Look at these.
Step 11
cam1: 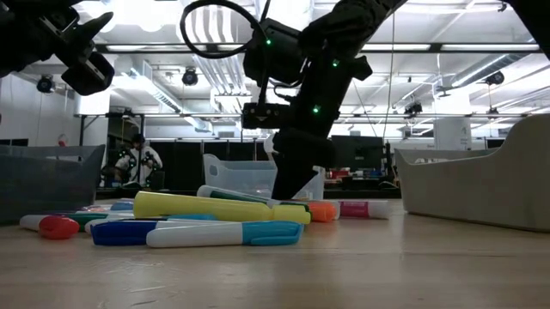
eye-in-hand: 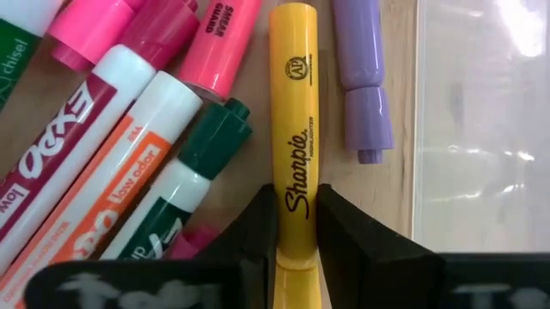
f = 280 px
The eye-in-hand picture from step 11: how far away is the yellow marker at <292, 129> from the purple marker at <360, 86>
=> Estimated: 3.2 centimeters.
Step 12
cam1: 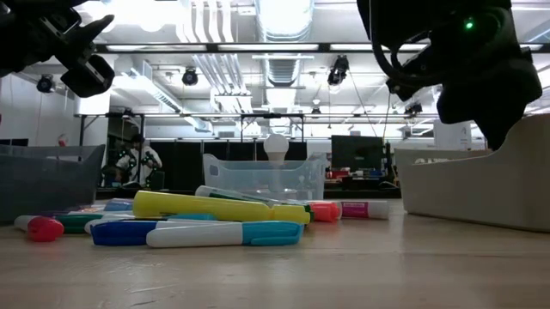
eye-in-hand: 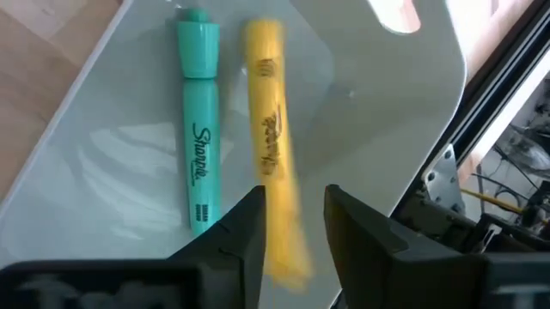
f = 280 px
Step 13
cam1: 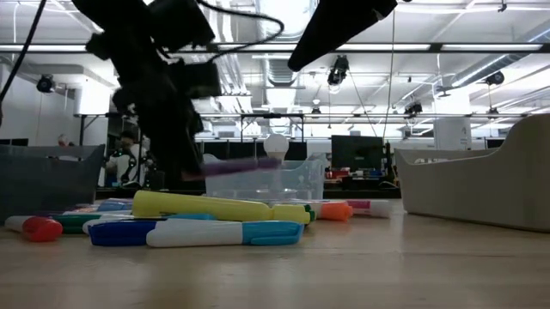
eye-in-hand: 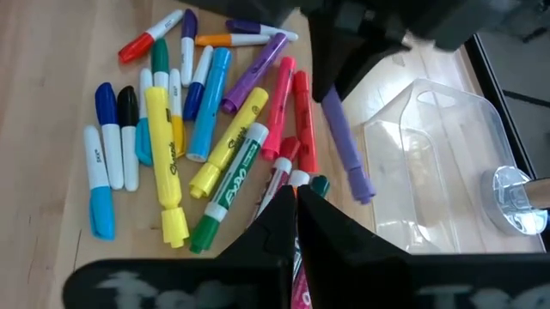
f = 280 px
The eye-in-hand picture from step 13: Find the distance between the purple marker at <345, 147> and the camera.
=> Around 23.1 centimeters.
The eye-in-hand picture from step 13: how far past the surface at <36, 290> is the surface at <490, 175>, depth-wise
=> 22.2 centimeters, approximately.
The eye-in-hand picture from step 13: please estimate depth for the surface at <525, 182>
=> Approximately 37.6 centimeters.
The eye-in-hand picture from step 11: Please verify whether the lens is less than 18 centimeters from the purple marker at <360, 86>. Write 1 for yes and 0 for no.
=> 1
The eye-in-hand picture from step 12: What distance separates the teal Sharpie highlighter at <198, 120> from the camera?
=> It's roughly 13.7 centimeters from the lens.
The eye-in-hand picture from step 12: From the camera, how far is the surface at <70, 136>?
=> 12.0 centimeters or so.
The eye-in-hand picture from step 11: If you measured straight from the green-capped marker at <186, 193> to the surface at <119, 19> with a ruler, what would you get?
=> It's about 6.1 centimeters.
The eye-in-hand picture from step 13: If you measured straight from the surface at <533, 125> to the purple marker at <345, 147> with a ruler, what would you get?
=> It comes to 305.9 centimeters.
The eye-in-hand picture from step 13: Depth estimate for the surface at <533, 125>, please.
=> Around 237.1 centimeters.
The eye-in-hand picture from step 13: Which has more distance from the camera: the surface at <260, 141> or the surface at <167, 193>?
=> The surface at <260, 141>, it's more distant.
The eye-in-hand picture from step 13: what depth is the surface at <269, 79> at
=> 30.3 centimeters from the camera.
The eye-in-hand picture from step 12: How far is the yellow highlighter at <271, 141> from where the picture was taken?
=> 13.2 centimeters from the camera.
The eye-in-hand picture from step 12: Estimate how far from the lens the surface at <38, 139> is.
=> It's about 11.5 centimeters away.
